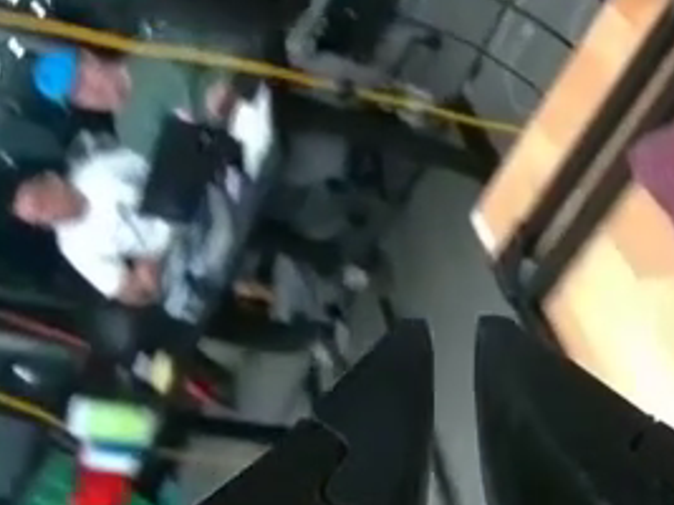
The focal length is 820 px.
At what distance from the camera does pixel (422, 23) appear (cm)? approx. 318.5cm
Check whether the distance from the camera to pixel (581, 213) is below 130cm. yes
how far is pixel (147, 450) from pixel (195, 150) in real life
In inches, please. approx. 36.6in
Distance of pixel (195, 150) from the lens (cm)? approx. 238.8cm
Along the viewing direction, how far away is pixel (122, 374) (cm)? approx. 264.4cm
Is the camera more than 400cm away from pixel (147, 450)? no
